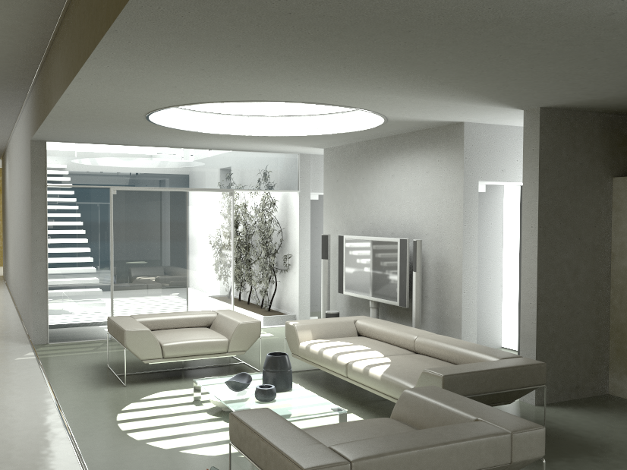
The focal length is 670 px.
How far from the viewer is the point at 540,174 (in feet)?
20.0

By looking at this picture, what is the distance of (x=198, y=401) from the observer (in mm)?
6212

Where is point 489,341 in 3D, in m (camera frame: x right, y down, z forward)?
(1.95, 1.17, 7.44)

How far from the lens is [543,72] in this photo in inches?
181

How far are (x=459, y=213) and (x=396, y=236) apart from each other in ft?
3.96

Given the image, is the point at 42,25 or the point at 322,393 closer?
the point at 42,25

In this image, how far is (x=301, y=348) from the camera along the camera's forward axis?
6920 mm

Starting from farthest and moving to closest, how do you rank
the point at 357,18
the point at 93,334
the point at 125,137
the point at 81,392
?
the point at 93,334 > the point at 125,137 > the point at 81,392 > the point at 357,18

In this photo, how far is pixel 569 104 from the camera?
5.91 meters

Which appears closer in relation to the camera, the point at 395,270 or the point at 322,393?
the point at 322,393

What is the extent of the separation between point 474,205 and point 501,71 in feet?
8.69

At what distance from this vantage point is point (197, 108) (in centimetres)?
780

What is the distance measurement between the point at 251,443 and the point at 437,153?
15.2 feet

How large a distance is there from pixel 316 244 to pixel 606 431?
243 inches

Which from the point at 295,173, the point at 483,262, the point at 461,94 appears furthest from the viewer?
the point at 295,173

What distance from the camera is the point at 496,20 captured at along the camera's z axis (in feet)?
11.2

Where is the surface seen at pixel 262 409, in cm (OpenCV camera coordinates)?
(-30, 103, 396)

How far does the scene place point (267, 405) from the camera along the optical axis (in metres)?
5.37

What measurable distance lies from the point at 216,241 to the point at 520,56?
6490mm

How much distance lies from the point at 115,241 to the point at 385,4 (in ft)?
22.9

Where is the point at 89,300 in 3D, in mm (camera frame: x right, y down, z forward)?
(-3073, 895, 9185)

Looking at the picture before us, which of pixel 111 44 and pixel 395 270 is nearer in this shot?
pixel 111 44

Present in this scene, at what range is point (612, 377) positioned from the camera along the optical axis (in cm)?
652
